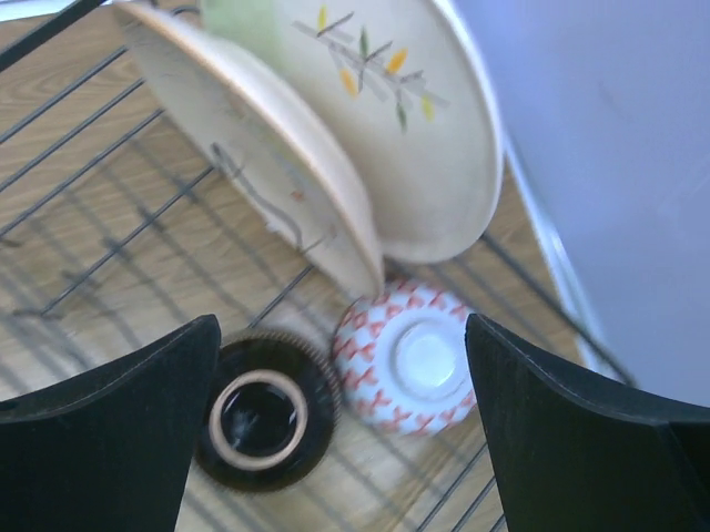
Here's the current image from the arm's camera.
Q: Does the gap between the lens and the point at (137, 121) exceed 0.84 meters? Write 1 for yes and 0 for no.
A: 0
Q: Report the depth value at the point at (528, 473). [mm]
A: 94 millimeters from the camera.
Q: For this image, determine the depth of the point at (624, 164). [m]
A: The depth is 0.338 meters.
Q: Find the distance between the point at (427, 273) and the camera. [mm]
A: 370 millimeters or so.
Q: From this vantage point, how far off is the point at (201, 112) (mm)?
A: Roughly 258 millimeters from the viewpoint.
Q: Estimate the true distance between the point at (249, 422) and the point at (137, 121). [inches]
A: I get 10.3 inches.
